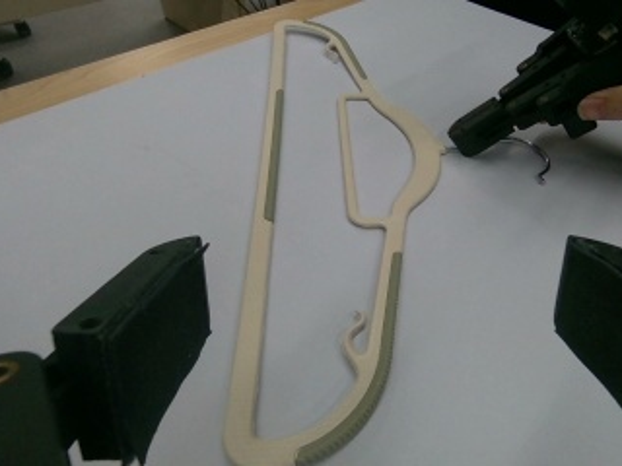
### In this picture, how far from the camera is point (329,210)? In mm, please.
266 mm

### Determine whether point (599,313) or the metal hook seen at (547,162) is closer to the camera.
point (599,313)

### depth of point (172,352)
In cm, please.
8.2 cm

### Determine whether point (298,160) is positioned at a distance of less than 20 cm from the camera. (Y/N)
N

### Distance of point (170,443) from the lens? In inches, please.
6.9 in

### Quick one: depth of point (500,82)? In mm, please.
379 mm

